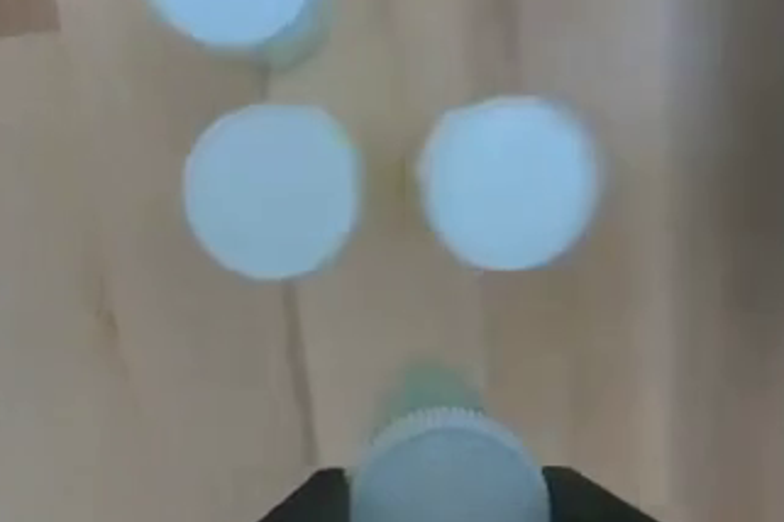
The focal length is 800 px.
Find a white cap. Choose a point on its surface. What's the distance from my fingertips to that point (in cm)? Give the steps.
Where the fingertips would meet: at (450, 498), depth: about 10.9 cm
White cap: at (509, 162), depth: about 12.2 cm
Forward = object depth - fingertip depth = 12.2 - 10.9 = 1.3 cm
Right of the fingertips: about 1.0 cm
Down from the fingertips: about -4.9 cm
Total distance = sqrt(forward^2 + right^2 + down^2) = sqrt(1.3^2 + 1.0^2 + (-4.9)^2) = 5.2 cm
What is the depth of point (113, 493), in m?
0.201
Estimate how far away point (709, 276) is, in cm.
18.8
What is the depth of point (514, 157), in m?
0.122
